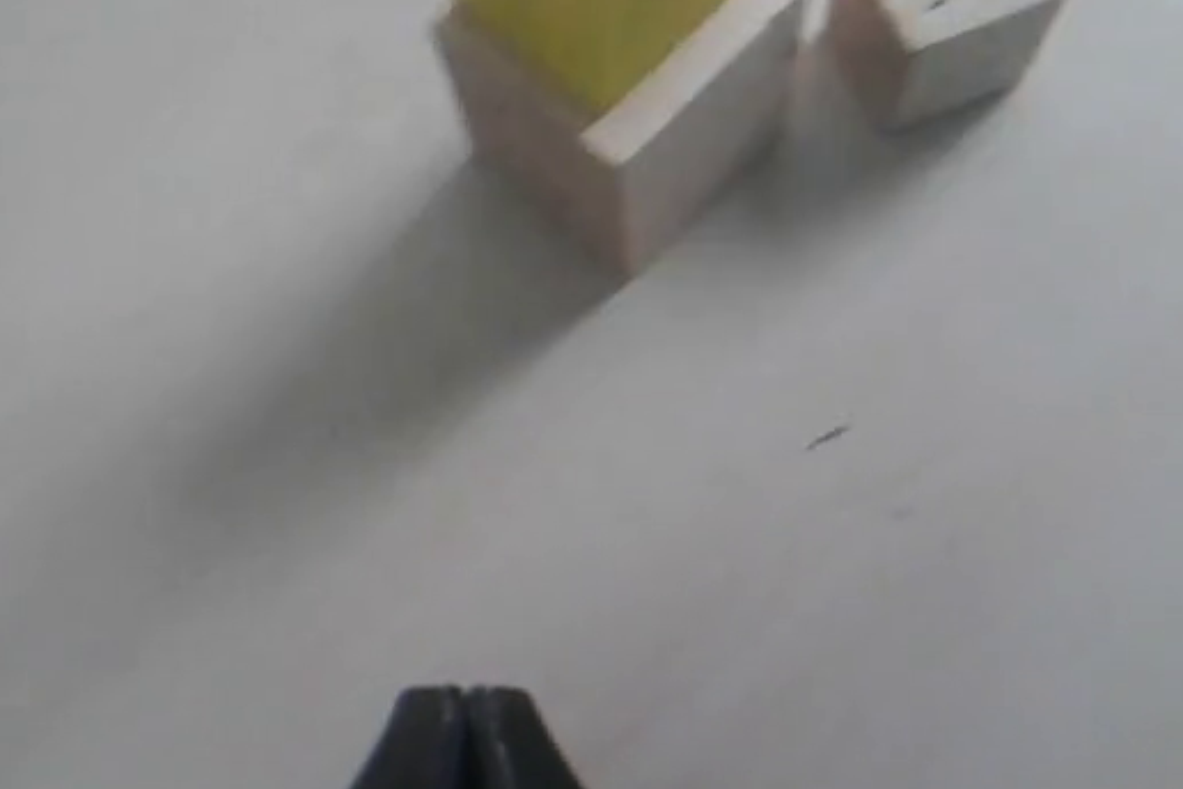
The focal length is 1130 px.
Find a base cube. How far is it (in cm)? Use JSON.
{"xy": [629, 173], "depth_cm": 32.2}
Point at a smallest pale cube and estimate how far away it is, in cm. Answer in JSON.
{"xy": [929, 42], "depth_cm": 34.4}
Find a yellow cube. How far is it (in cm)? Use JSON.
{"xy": [592, 30], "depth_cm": 28.6}
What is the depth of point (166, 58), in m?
0.445
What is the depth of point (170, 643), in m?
0.385
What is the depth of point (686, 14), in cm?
31.1
